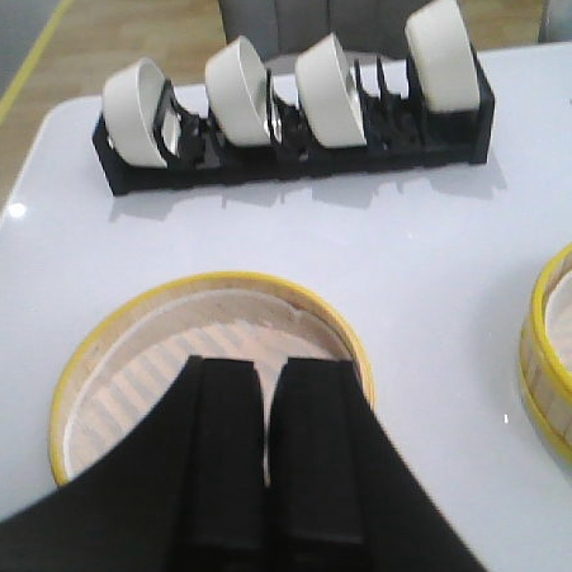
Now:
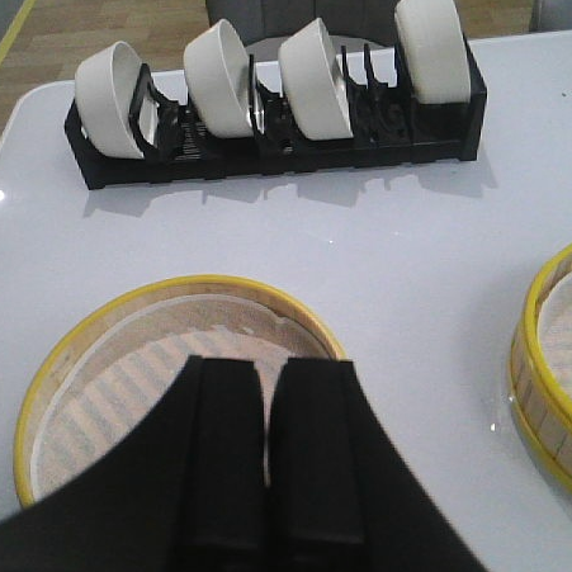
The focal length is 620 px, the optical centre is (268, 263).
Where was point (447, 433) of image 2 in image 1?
[459, 418]
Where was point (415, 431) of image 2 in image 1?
[428, 417]
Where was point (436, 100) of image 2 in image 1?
[446, 109]
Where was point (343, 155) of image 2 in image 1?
[356, 161]
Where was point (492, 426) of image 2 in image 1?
[503, 410]
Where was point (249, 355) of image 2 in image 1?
[268, 346]
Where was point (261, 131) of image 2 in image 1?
[279, 140]
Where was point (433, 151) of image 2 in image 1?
[444, 155]
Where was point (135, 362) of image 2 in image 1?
[160, 352]
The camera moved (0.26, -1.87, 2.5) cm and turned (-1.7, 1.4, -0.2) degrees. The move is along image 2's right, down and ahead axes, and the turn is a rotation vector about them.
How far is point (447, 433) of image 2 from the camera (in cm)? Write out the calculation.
Same point in image 1: (459, 418)
Lens distortion: small
Without the rotation = (459, 418) rotated by (1.7, -1.4, 0.2) degrees = (441, 398)
Disparity in y = 398 - 433 = -35 px
Pixels from centre = 398 - 263 = 135 px
Depth = (focal length * move down - pixels from centre * move ahead) / disparity = (620 * (-1.87) - 135 * 2.5) / (-35) = (-1159.4 - 337.5) / (-35) = -1496.9 / (-35) = 42.8 cm
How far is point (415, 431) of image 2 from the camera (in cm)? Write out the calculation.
Same point in image 1: (428, 417)
Lens distortion: small
Without the rotation = (428, 417) rotated by (1.7, -1.4, 0.2) degrees = (410, 397)
Disparity in y = 397 - 431 = -34 px
Pixels from centre = 397 - 263 = 134 px
Depth = (focal length * move down - pixels from centre * move ahead) / disparity = (620 * (-1.87) - 134 * 2.5) / (-34) = (-1159.4 - 335) / (-34) = -1494.4 / (-34) = 44.0 cm
